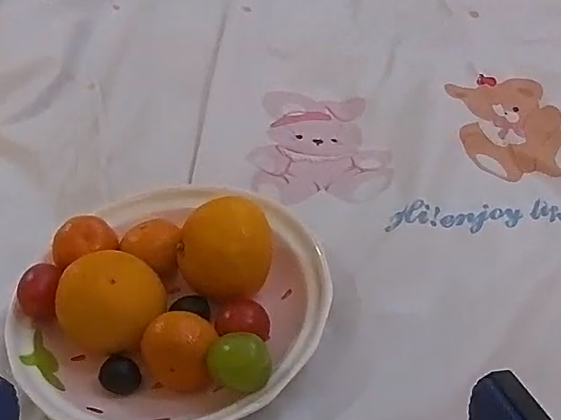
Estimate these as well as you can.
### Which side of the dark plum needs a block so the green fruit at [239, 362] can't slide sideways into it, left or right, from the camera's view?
right

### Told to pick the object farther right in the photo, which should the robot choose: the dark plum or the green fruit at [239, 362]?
the green fruit

